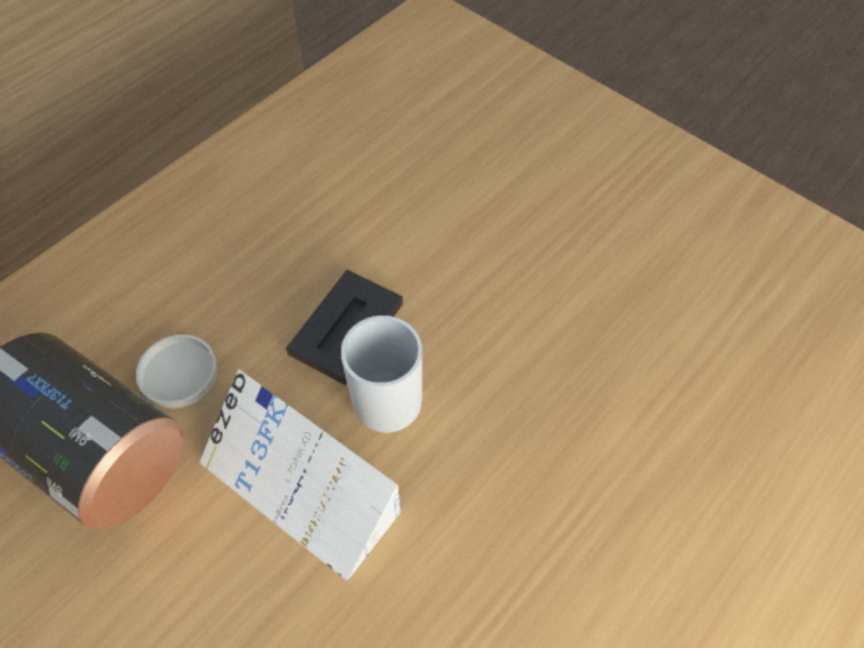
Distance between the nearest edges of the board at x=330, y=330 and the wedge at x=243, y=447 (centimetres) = 4.1 cm
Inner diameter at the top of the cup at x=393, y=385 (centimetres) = 4.3 cm
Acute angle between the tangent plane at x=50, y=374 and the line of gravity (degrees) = 70°
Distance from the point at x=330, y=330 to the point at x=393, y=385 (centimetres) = 10.4 cm
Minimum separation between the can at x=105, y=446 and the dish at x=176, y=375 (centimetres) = 1.5 cm
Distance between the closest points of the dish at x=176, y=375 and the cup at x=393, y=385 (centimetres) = 9.3 cm
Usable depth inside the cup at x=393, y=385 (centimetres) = 6.5 cm
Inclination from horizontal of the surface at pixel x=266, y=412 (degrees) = 45°
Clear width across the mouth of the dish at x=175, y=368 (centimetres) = 4.8 cm
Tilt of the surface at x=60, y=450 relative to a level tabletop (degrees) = 25°
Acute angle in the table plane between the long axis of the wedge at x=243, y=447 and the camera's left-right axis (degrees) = 37°
